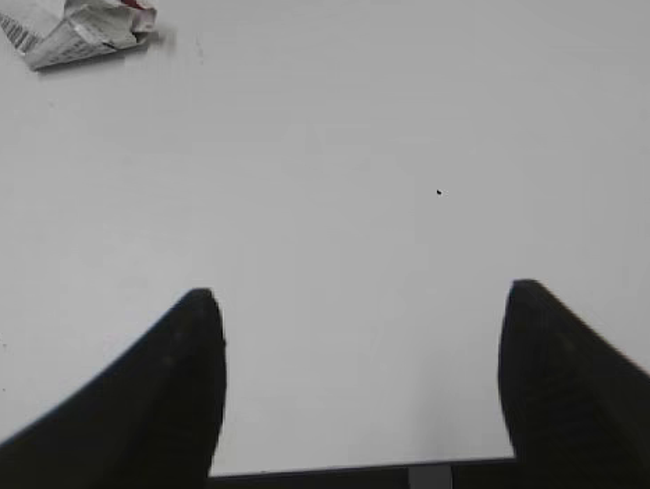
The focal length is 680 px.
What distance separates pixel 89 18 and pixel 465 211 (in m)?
0.228

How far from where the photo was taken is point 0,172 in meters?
0.363

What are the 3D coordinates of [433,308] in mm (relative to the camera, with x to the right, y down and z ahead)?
(52, 31, 327)

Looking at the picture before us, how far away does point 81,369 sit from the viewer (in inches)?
12.64

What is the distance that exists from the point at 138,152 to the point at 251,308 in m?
0.107

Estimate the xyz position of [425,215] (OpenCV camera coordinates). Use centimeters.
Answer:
(5.1, -1.5, 34.7)

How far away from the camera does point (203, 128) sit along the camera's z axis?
0.372 m

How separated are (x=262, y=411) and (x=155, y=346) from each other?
221 millimetres

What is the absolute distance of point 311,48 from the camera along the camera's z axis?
393mm

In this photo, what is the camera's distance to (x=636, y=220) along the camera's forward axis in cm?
34.4

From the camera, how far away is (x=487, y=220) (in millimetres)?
345

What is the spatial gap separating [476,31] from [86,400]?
362 mm

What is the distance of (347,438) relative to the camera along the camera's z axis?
306 millimetres

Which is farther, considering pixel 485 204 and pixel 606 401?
pixel 485 204

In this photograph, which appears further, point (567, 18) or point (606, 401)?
point (567, 18)

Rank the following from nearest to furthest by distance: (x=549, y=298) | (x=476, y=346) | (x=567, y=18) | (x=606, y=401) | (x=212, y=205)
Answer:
(x=606, y=401) → (x=549, y=298) → (x=476, y=346) → (x=212, y=205) → (x=567, y=18)

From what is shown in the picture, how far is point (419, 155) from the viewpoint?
1.186ft

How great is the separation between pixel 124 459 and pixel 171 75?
338 mm

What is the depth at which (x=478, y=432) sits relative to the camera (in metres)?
0.305

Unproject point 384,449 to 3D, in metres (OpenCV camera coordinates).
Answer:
(0.026, 0.089, 0.303)

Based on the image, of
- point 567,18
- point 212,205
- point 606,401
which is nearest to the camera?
point 606,401

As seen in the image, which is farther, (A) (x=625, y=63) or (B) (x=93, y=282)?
(A) (x=625, y=63)

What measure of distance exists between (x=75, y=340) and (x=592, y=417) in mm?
285
